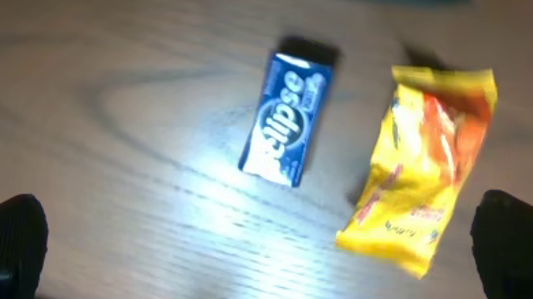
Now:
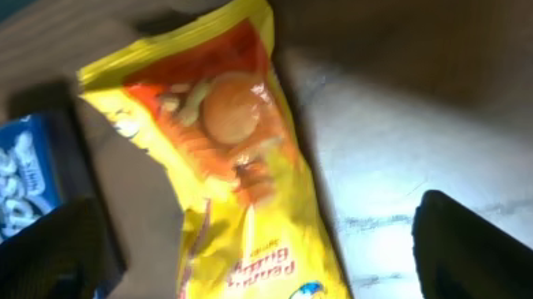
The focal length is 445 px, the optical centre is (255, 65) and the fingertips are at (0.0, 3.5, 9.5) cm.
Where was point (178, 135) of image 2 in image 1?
[434, 131]
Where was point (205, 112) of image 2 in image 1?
[458, 128]
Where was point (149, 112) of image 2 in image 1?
[423, 111]
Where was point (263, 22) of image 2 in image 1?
[491, 98]
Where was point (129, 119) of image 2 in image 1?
[409, 108]
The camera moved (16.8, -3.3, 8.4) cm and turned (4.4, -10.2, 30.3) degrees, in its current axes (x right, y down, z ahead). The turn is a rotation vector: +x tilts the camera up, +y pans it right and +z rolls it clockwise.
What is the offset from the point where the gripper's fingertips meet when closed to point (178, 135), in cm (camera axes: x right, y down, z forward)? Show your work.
Same point in image 1: (434, 131)
Lens distortion: small
With the camera's turn undone = (434, 131) rotated by (-4.4, 10.2, -30.3) degrees = (552, 41)
Shift in x = 552 - 178 = 374 px
Pixels from centre = 552 - 255 = 297 px
Depth = (focal length × move right - pixels from centre × move ahead) / shift = (445 × 16.8 - 297 × 8.4) / 374 = (7476 - 2494.8) / 374 = 4981.2 / 374 = 13.3 cm
Right of the camera = (x - centre x) × depth / focal length = (178 - 255) × 13.3 / 445 = -2.3 cm
Down from the camera = (y - centre y) × depth / focal length = (135 - 65) × 13.3 / 445 = 2.1 cm
Offset = (right, down, depth) - fingertips = (-2.3, 2.1, 13.3) - (0.0, 3.5, 9.5) = (-2.3, -1.4, 3.8) cm
Would the fingertips close on that exact spot? no
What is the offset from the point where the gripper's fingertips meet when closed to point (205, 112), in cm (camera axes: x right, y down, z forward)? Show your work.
Same point in image 1: (458, 128)
Lens distortion: small
With the camera's turn undone = (458, 128) rotated by (-4.4, 10.2, -30.3) degrees = (575, 24)
Shift in x = 575 - 205 = 370 px
Pixels from centre = 575 - 255 = 320 px
Depth = (focal length × move right - pixels from centre × move ahead) / shift = (445 × 16.8 - 320 × 8.4) / 370 = (7476 - 2688) / 370 = 4788 / 370 = 12.9 cm
Right of the camera = (x - centre x) × depth / focal length = (205 - 255) × 12.9 / 445 = -1.4 cm
Down from the camera = (y - centre y) × depth / focal length = (112 - 65) × 12.9 / 445 = 1.4 cm
Offset = (right, down, depth) - fingertips = (-1.4, 1.4, 12.9) - (0.0, 3.5, 9.5) = (-1.4, -2.1, 3.4) cm
Would the fingertips close on that exact spot? no
